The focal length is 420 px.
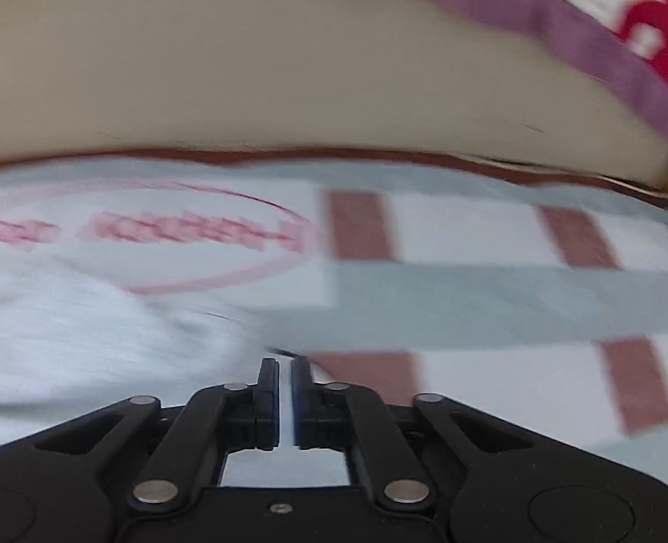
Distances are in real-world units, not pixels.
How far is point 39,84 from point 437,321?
30.9cm

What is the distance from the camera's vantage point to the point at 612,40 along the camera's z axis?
242 millimetres

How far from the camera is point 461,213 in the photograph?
283 mm

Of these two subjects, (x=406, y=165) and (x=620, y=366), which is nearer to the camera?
(x=620, y=366)

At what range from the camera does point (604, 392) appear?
21.3 centimetres

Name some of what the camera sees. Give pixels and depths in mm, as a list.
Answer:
- checked blanket (515, 288): 251 mm

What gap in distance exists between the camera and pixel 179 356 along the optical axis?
16.8cm

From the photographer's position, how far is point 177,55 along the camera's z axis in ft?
0.793

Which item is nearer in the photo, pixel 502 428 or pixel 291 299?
pixel 502 428

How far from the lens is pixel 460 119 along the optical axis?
312 millimetres

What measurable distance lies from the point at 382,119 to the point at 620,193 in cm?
24.6

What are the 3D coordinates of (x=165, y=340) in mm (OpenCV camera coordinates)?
(-72, 30, 172)

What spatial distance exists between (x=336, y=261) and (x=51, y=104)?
23.7 centimetres

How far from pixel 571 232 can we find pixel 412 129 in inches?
5.77

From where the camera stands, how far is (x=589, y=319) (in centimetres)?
24.4

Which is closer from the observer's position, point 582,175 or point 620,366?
point 620,366

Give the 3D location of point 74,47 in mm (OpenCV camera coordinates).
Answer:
(-168, -152, 218)

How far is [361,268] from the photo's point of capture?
24.3cm
